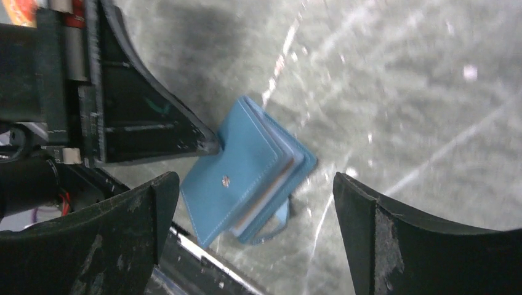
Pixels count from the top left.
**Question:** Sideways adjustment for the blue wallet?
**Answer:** Left 0.5 in

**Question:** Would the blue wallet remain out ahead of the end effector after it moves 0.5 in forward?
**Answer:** Yes

